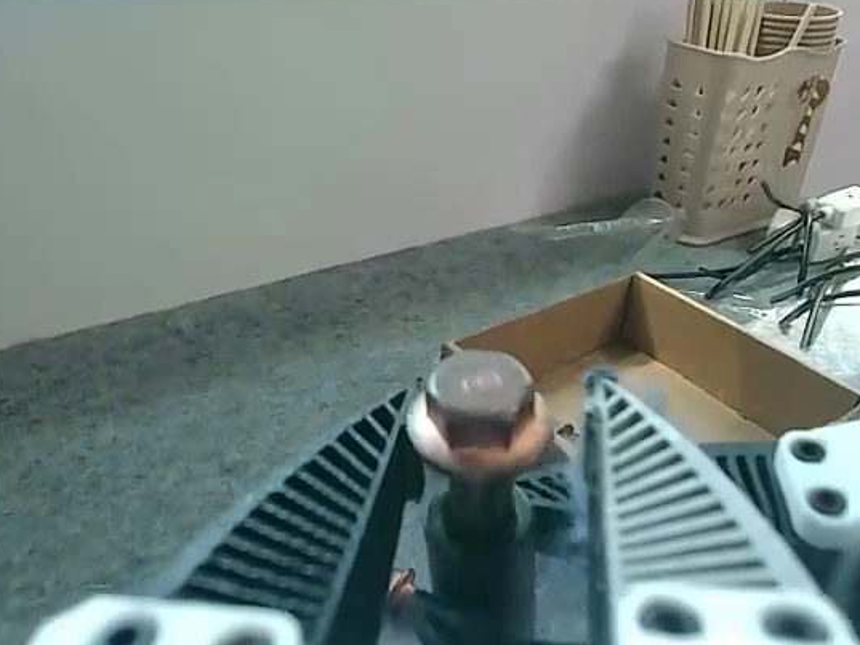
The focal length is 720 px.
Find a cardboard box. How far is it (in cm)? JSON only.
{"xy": [729, 383], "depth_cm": 42.0}
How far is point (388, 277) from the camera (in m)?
0.553
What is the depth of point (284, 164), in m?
0.509
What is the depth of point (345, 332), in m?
0.484
